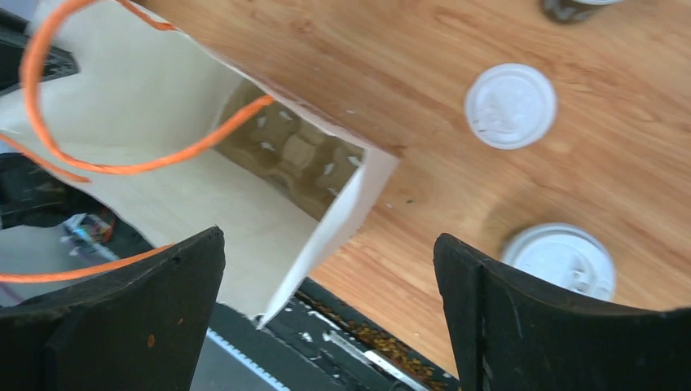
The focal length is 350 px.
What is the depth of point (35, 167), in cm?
41.5
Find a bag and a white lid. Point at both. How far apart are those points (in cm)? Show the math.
Bag: at (286, 183), depth ≈ 41.7 cm
White lid: at (512, 95), depth ≈ 38.5 cm
Offset across the image ≈ 27.2 cm
Depth offset = 41.7 − 38.5 = 3.2 cm
Distance = √(offset across the image² + depth offset²) = √(27.2² + 3.2²) = 27.4 cm
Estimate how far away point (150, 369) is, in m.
0.092
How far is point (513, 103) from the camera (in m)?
0.385
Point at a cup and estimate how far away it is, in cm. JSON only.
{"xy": [567, 15], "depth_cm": 34.4}
